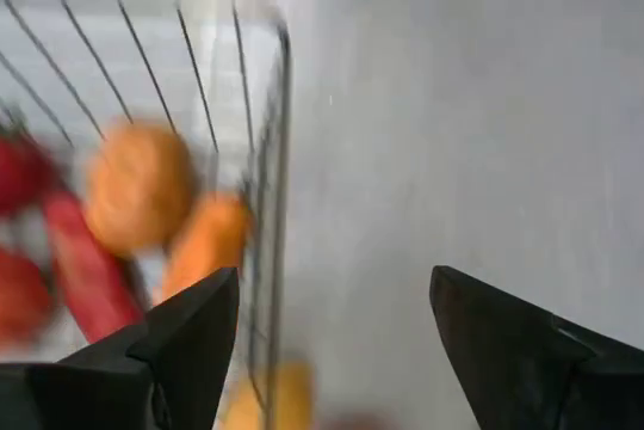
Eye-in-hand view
Operator: Which way must the camera pan, left or right, for the orange round to leave the frame without ever passing the middle?
Robot: Right
Operator: Drawing a vertical divider line midway between the red chili at (87, 269) and the carrot, which side of it is the carrot on, left or right?
Robot: Right
Operator: In a left-right flipped copy of this picture, which side would the carrot be on relative to the red chili at (87, 269), left or right?
Robot: Left
Operator: After mirroring the image left-to-right, is the orange round on the left or right side?
Robot: Right
Operator: In a top-to-bottom list of what's in the photo, would the red chili at (87, 269) be placed after the orange round?
Robot: Yes
